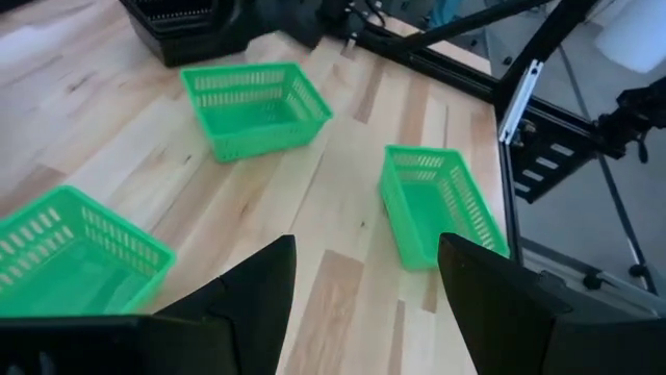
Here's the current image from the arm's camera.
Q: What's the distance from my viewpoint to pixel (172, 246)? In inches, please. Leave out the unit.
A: 12.5
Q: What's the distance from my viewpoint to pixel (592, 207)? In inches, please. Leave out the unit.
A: 82.3
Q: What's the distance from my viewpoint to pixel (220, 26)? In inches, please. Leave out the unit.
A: 18.0
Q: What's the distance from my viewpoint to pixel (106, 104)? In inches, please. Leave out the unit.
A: 15.5
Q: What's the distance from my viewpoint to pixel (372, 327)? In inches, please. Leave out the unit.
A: 12.9
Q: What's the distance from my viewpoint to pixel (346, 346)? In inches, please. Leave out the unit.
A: 12.2
